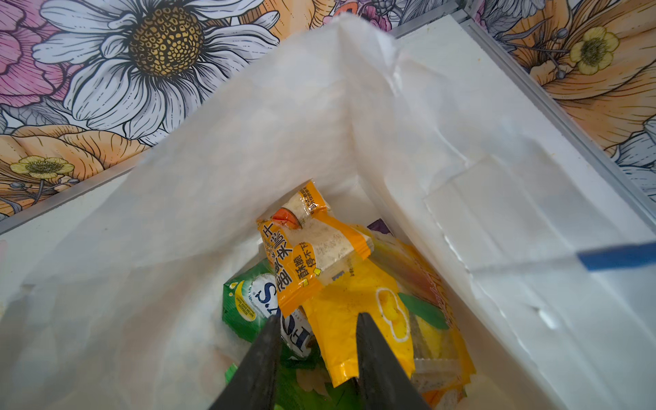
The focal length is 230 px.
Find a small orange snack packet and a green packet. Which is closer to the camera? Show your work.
Small orange snack packet: at (315, 248), depth ≈ 17.3 cm
Green packet: at (249, 291), depth ≈ 23.0 cm
Compare the depths: 17.3 < 23.0
Closer to the camera: small orange snack packet
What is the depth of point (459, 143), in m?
0.08
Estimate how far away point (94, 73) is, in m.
0.30
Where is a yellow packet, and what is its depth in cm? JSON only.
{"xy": [365, 292], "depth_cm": 17.9}
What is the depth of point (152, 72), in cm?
33.3
